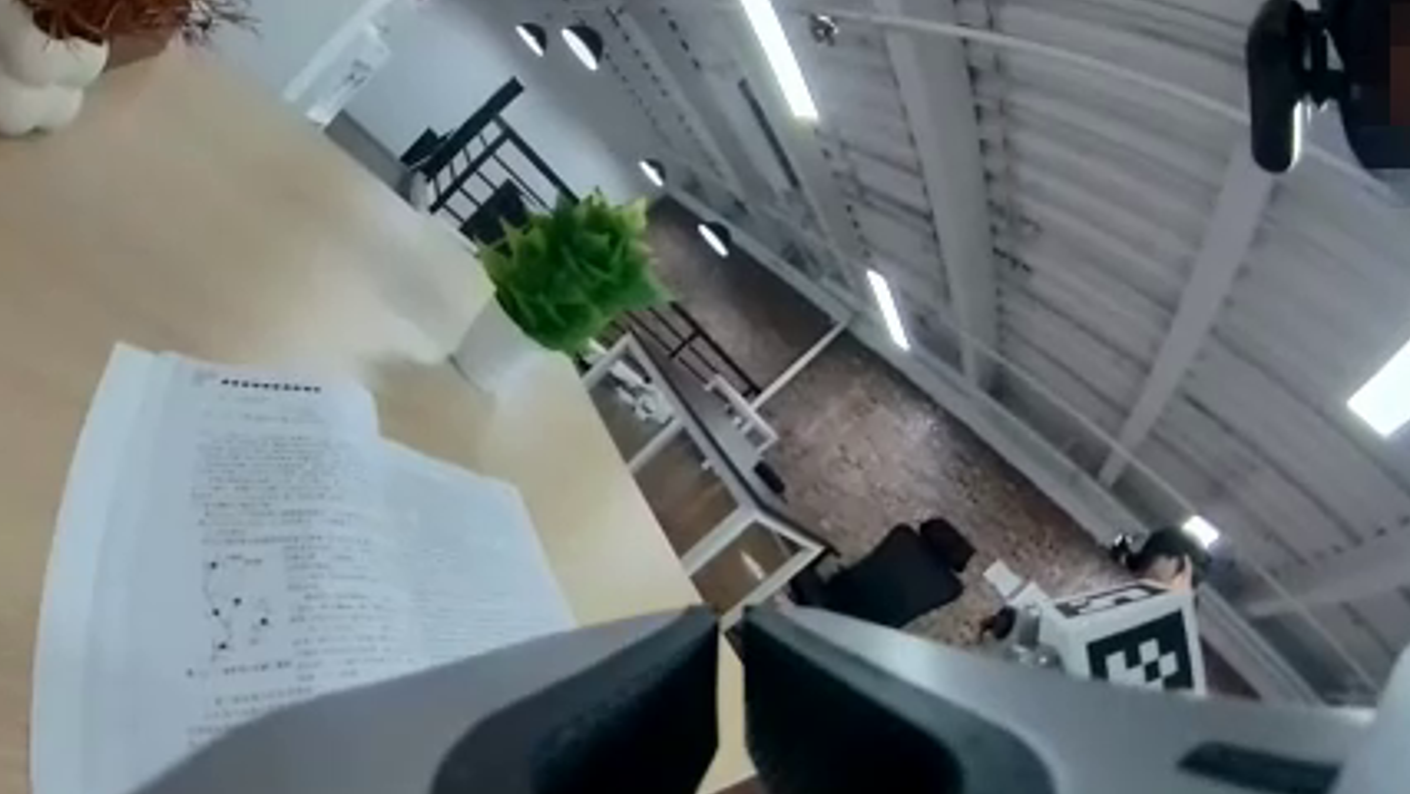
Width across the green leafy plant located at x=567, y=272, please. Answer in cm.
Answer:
17.9 centimetres
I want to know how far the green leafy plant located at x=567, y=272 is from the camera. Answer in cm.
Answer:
54.4 centimetres
